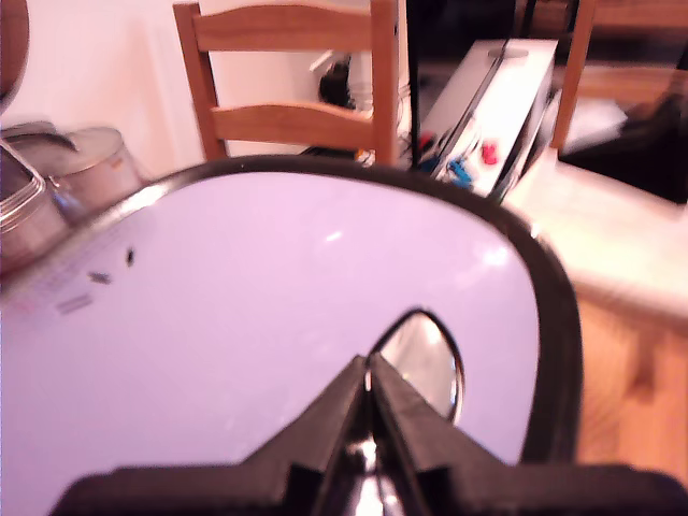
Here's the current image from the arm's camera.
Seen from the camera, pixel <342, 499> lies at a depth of nine centimetres.
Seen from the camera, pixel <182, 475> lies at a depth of six centimetres.
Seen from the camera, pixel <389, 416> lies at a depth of ten centimetres.
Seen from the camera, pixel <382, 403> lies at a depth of ten centimetres.
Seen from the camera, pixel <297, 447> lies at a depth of eight centimetres.
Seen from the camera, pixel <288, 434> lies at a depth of nine centimetres.
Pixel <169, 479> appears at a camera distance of six centimetres.
